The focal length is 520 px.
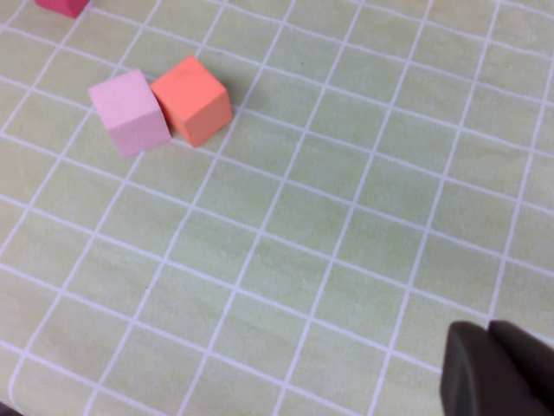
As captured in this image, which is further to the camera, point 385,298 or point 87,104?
point 87,104

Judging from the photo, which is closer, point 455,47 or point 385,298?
point 385,298

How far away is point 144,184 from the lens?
341mm

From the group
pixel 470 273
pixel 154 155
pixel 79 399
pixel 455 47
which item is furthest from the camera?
pixel 455 47

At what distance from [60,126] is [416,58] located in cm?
25.3

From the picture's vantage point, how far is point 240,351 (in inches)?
11.83

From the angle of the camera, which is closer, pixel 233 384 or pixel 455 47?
pixel 233 384

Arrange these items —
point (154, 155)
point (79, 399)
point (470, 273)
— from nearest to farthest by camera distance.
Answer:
point (79, 399) → point (470, 273) → point (154, 155)

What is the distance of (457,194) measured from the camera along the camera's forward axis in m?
0.338

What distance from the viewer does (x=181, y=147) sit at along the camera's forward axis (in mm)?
351

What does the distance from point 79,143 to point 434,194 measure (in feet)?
0.775

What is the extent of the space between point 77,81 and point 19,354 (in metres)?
0.187

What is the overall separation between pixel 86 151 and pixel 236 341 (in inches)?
6.38

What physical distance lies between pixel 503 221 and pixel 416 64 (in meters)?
0.128

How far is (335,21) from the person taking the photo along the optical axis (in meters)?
0.392

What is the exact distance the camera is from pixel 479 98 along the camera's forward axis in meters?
0.365

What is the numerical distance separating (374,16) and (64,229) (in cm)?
26.6

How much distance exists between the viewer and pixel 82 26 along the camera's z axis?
390 mm

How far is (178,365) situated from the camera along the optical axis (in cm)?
29.8

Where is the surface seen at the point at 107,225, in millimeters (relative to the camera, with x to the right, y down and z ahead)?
(-105, 4, 330)

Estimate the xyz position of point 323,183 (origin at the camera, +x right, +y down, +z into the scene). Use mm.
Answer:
(31, -24, 341)

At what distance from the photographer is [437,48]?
38.2 centimetres

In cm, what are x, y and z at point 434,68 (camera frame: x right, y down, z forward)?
(11.2, -10.7, 37.5)
